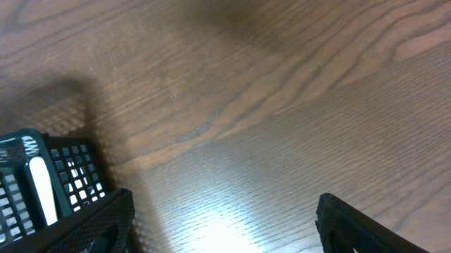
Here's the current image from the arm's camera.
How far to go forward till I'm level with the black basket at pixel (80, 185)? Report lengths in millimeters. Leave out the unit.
118
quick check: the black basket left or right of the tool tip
left
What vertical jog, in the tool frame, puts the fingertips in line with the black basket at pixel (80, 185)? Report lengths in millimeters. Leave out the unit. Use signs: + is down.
86
